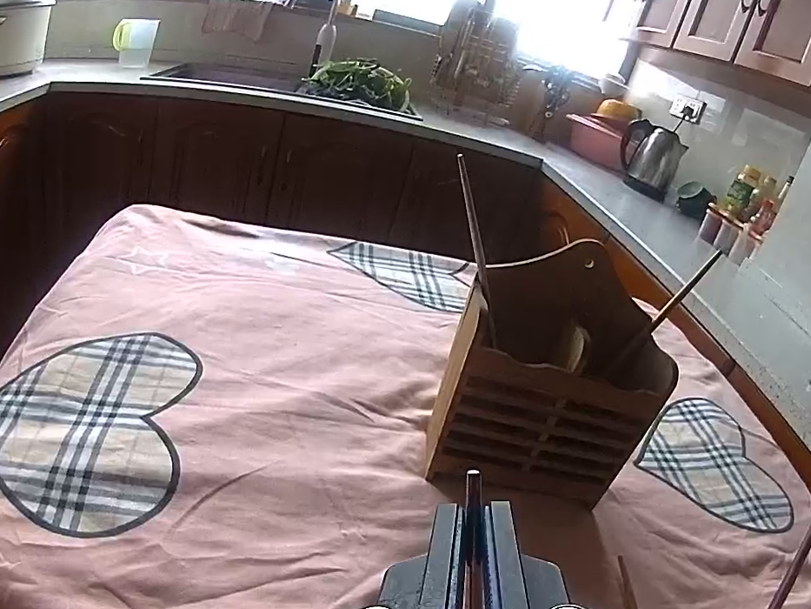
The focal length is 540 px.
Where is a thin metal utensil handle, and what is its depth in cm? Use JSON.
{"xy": [481, 259], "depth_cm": 35.5}
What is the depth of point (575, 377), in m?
0.343
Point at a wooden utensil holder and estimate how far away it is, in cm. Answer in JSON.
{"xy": [543, 428], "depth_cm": 36.6}
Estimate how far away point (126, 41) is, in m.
1.150
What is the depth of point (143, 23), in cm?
116.1
